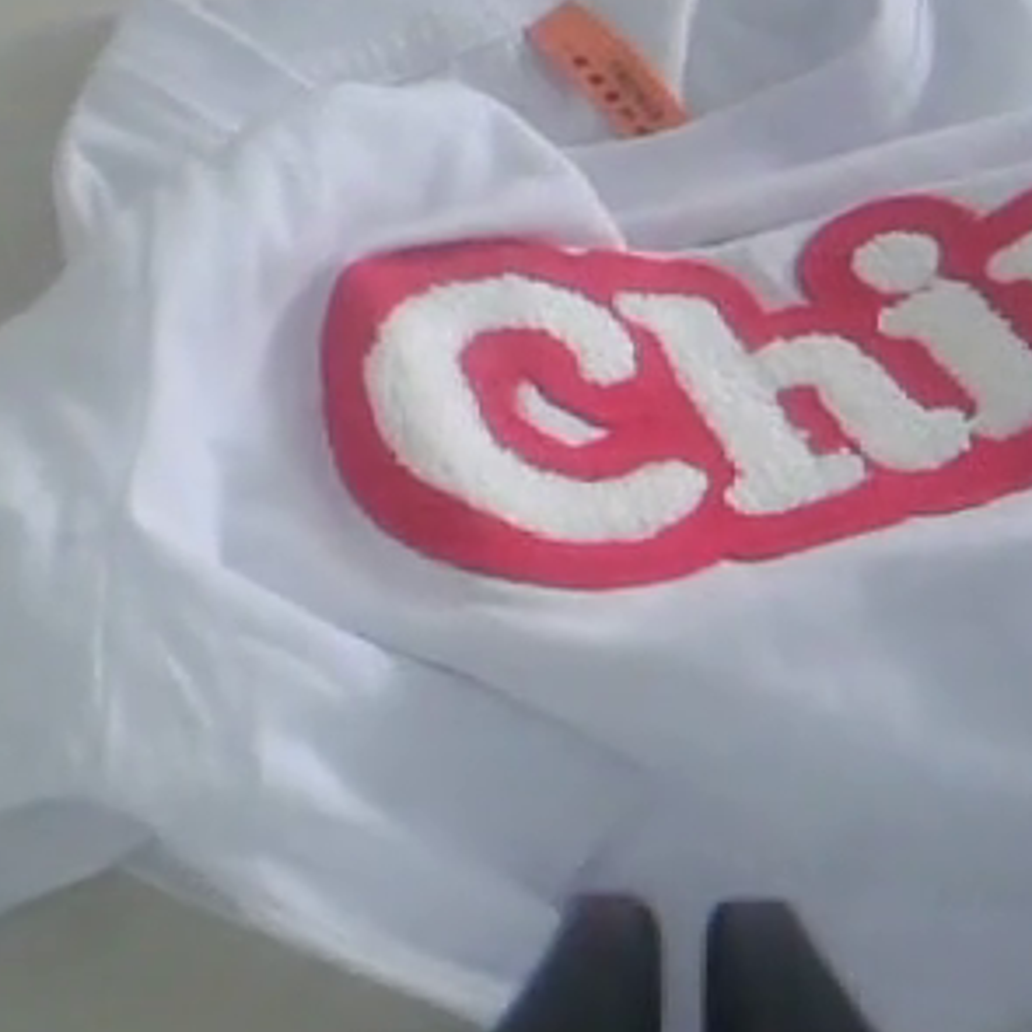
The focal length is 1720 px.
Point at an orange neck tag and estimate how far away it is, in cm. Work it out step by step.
Position in the image: (606, 64)
Endpoints: (547, 13), (663, 130)
Size in the image = √((663 − 547)² + (130 − 13)²) = 165 px
Actual size ≈ 3.4 cm
Depth = focal length × actual size / size in the image = 1720 × 3.4 / 165 = 35.4 cm
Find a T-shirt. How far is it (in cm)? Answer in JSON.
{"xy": [834, 701], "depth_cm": 28.3}
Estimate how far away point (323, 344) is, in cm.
28.7
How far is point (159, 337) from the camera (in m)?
0.265
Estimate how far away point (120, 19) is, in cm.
33.1
